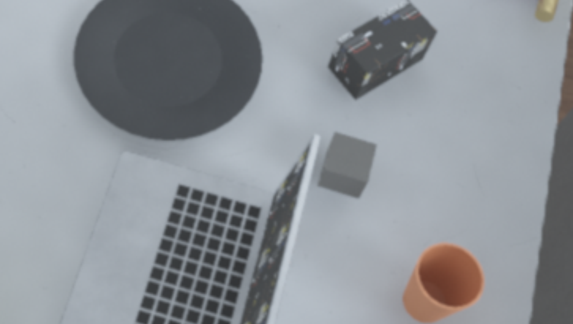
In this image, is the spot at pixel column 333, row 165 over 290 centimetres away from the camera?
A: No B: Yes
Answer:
A
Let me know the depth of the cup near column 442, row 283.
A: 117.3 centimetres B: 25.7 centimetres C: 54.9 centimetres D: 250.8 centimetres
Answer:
A
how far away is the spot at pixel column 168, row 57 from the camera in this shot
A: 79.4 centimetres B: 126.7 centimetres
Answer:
B
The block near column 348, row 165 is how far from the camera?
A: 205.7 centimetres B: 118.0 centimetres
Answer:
B
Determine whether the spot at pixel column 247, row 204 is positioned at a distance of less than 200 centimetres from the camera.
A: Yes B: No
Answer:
A
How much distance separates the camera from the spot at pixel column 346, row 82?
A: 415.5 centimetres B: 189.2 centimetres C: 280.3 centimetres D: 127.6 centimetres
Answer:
D
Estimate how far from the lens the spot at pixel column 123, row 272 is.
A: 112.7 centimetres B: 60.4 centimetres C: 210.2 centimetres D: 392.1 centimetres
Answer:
A
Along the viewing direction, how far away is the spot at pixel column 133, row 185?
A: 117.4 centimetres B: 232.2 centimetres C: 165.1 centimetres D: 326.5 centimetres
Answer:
A
